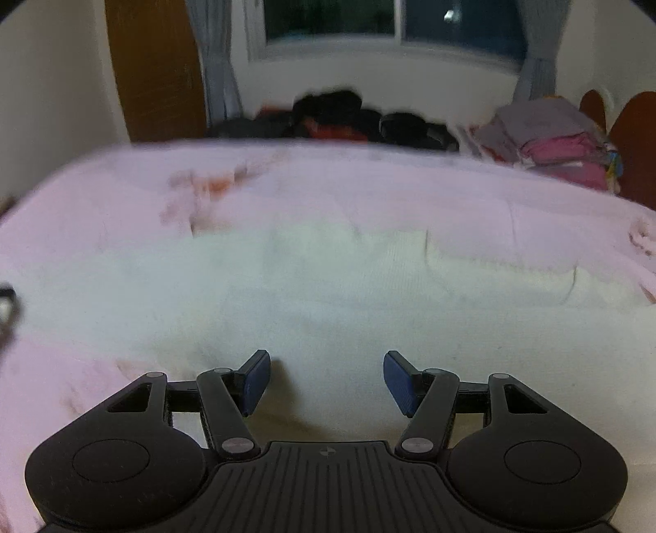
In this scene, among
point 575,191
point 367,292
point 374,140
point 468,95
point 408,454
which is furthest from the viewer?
point 468,95

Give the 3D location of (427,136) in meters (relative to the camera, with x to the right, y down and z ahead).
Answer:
(0.364, -0.543, 0.995)

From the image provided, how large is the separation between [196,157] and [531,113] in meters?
1.48

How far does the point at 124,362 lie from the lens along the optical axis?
0.17m

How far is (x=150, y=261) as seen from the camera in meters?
0.24

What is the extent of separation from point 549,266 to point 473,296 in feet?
0.31

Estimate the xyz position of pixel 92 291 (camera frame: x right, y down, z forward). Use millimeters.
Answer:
(-212, 7, 215)

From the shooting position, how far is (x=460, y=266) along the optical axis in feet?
0.72

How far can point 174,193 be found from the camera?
32.0 cm

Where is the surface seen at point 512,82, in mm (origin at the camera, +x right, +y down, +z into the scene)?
(1059, -1156, 1235)

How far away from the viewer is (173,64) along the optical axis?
4.789 ft

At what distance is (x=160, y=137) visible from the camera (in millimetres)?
1847

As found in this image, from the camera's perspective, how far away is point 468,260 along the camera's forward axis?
223 mm

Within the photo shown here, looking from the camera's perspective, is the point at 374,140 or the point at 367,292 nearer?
the point at 367,292

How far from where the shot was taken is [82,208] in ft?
1.11

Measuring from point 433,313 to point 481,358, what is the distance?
0.141ft

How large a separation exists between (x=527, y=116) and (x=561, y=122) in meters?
0.20

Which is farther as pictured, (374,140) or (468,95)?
(468,95)

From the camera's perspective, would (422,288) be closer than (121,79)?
Yes

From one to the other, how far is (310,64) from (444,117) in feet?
2.77

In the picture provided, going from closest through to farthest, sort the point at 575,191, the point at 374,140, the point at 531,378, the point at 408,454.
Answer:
the point at 408,454, the point at 531,378, the point at 575,191, the point at 374,140

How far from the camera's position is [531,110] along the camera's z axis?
3.483ft

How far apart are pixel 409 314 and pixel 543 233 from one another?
0.619 feet
